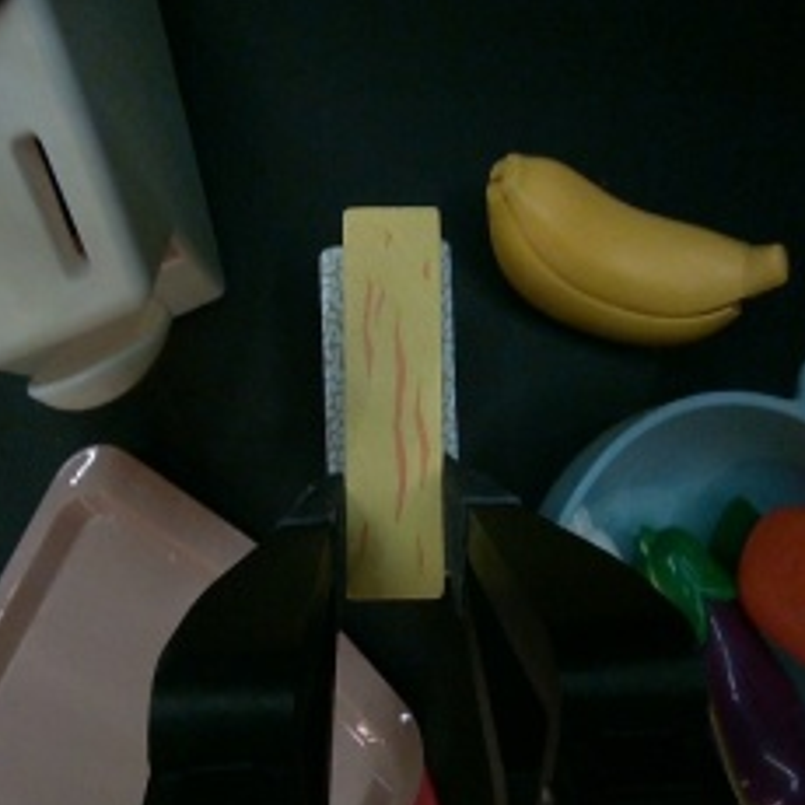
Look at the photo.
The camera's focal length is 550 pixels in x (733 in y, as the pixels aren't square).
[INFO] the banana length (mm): 83
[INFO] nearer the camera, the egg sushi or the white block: white block
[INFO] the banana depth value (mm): 167
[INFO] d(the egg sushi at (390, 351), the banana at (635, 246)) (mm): 91
